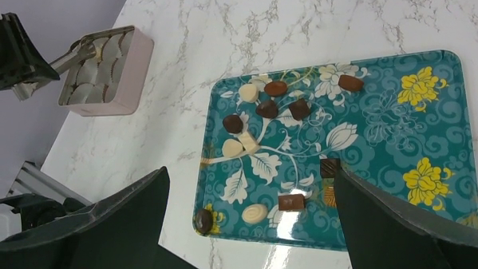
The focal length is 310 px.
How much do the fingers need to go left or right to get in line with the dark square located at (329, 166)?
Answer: From here, 10.5 centimetres to the right.
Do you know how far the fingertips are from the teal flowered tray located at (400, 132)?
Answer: Around 32.6 centimetres to the teal flowered tray.
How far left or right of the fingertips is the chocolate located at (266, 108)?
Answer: Should be 2.4 centimetres to the right.
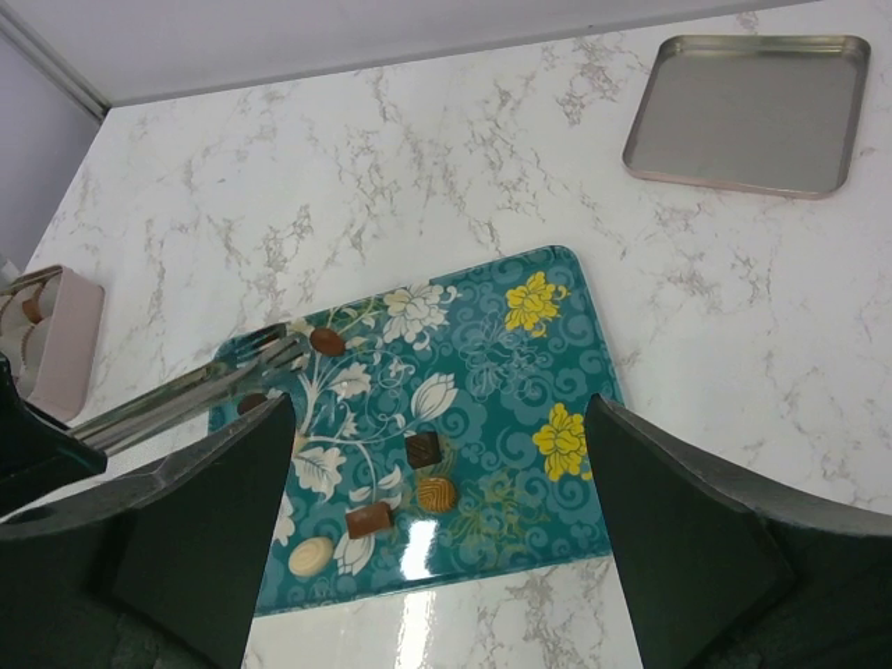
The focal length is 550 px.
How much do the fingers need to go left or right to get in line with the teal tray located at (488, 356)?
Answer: From here, 4.3 centimetres to the right.
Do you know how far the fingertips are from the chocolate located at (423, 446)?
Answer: Around 30.8 centimetres to the chocolate located at (423, 446).
